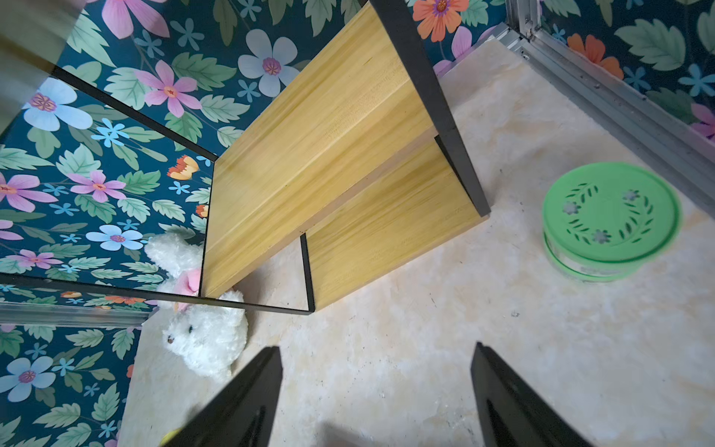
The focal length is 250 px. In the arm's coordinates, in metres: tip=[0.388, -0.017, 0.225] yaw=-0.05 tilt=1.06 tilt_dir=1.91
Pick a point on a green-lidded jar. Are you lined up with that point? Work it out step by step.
Green-lidded jar: at (612, 207)
Spot straight below the gripper: (494, 358)
Offset right in the image ≈ 0.107 m
Offset up in the image ≈ 0.084 m
Image right, in the arm's axes = (cos(yaw), sin(yaw)) = (cos(-0.05), sin(-0.05)) = (0.999, -0.050)
Image up, in the arm's axes = (-sin(yaw), cos(yaw)) = (0.050, 0.999)
Move = offset right × image right + offset up × image up = 0.107 × (0.999, -0.050) + 0.084 × (0.050, 0.999) = (0.111, 0.079) m
Goal = tip + move = (0.388, -0.017) + (0.111, 0.079) = (0.499, 0.062) m
Distance to move = √(0.111² + 0.079²) = 0.136 m
Lined up (within 0.02 m)? 0.136 ≥ 0.02, so no
